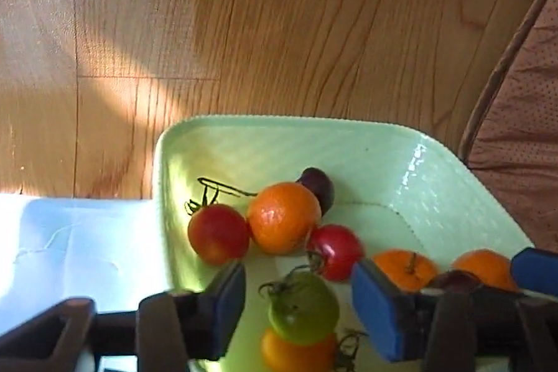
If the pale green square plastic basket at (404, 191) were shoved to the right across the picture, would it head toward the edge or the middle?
The edge
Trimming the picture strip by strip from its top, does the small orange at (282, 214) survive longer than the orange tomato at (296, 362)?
No
